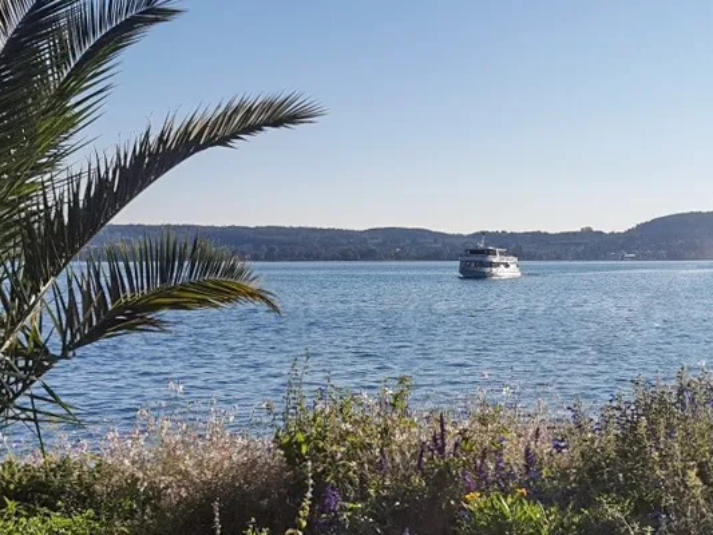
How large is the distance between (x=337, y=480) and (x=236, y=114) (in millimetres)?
2430

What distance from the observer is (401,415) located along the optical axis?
6514 mm

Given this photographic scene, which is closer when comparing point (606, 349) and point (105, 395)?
point (105, 395)

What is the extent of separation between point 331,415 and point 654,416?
2.06 meters

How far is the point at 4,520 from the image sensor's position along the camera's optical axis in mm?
6218

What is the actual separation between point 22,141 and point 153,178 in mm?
1001

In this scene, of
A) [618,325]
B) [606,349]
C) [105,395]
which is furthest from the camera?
[618,325]

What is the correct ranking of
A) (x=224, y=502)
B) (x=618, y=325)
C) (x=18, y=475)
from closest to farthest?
(x=224, y=502)
(x=18, y=475)
(x=618, y=325)

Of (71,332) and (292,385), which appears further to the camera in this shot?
(292,385)

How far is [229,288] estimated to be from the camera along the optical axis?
5.93 m

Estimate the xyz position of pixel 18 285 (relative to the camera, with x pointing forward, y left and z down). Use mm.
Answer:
(5451, 1940, 104)

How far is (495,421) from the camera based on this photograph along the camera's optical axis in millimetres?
6530

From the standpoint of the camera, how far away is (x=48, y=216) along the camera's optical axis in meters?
5.50

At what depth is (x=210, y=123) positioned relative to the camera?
6.08 m

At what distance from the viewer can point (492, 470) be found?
5605 millimetres

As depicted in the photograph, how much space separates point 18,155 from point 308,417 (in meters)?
2.63

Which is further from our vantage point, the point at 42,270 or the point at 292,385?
the point at 292,385

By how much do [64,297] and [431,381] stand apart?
14802 mm

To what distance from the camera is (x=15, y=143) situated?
5.02 meters

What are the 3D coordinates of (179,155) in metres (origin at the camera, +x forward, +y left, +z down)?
(6.00, 1.12, -0.71)

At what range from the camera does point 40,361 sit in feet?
18.3

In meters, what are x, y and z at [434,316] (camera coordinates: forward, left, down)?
(47.01, -3.84, 2.42)

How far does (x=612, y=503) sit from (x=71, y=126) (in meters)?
3.70
